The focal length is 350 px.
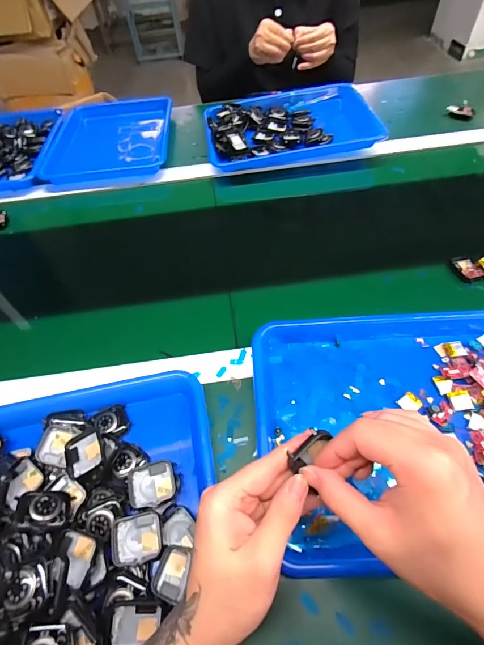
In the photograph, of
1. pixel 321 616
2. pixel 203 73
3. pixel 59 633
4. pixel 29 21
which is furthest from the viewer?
pixel 29 21

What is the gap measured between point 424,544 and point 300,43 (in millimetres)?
907

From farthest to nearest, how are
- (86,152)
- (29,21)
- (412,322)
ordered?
1. (29,21)
2. (86,152)
3. (412,322)

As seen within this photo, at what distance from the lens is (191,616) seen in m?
0.209

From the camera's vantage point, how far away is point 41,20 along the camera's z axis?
1.365 metres

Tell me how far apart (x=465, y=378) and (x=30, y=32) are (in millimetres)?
1886

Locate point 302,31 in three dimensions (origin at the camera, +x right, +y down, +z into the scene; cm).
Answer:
(12.9, -61.8, 73.6)

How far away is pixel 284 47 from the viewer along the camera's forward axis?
0.735 m

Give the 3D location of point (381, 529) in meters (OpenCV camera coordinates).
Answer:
(0.081, 0.121, 0.202)

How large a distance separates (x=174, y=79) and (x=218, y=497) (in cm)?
270.4

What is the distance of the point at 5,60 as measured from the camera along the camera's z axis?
1.403 meters

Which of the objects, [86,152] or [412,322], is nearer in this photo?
[412,322]

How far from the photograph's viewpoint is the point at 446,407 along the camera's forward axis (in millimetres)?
371

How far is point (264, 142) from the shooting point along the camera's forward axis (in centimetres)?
66.8

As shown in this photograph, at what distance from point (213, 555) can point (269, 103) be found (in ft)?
2.663

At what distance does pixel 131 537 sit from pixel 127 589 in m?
0.037

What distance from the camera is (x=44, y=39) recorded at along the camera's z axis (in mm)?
1407

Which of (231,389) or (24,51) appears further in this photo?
(24,51)

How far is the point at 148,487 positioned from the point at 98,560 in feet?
0.217

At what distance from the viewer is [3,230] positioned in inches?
24.48

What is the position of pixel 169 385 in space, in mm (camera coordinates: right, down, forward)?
(-82, 71, 389)

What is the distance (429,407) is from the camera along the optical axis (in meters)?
0.367
